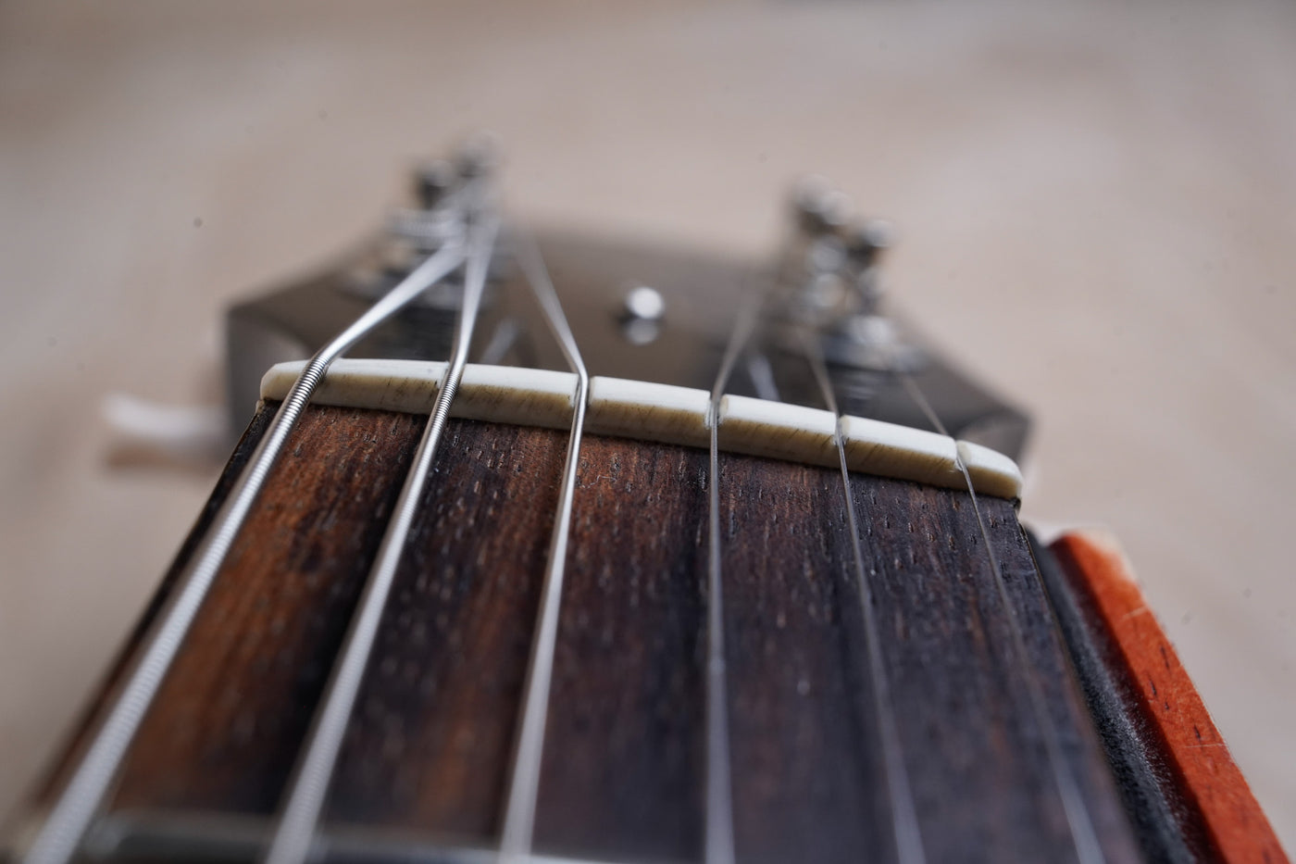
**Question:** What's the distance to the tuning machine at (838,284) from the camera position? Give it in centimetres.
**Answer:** 11.6 cm

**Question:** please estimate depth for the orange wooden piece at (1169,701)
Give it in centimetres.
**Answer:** 6.3 cm

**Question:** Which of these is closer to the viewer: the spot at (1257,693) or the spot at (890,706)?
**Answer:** The spot at (890,706)

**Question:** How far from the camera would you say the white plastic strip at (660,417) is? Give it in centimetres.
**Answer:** 6.7 cm

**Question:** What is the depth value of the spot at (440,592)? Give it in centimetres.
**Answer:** 5.6 cm

